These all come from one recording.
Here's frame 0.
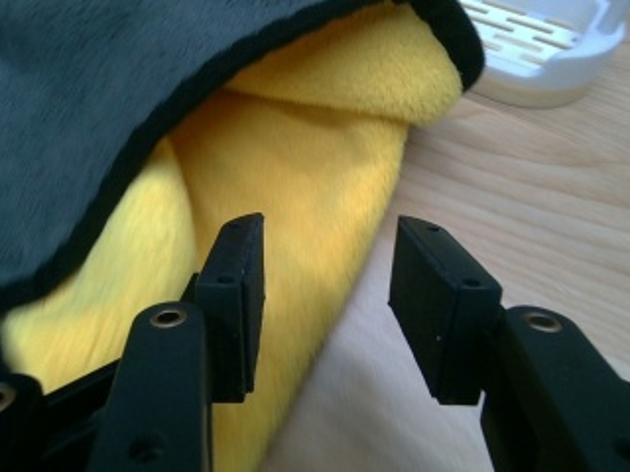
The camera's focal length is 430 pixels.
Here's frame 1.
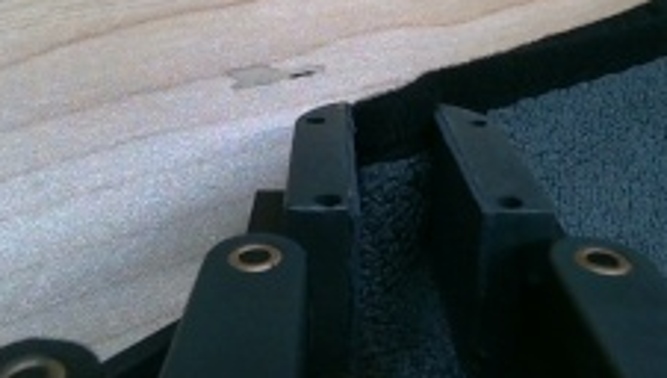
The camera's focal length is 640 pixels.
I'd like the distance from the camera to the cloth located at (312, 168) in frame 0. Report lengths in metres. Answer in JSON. {"result_m": 0.159}
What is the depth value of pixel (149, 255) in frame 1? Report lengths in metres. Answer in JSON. {"result_m": 0.099}
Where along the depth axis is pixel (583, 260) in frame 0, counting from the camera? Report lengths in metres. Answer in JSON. {"result_m": 0.152}
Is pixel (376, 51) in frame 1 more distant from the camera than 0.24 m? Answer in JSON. {"result": false}
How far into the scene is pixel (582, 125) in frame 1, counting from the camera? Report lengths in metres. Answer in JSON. {"result_m": 0.128}
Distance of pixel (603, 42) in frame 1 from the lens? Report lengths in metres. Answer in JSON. {"result_m": 0.146}
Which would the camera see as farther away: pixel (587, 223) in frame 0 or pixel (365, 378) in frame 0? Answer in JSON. {"result": "pixel (587, 223) in frame 0"}
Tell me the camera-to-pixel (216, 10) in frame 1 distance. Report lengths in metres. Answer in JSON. {"result_m": 0.123}
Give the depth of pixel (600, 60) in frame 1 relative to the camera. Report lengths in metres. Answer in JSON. {"result_m": 0.143}
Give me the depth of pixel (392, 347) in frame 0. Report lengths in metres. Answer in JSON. {"result_m": 0.133}
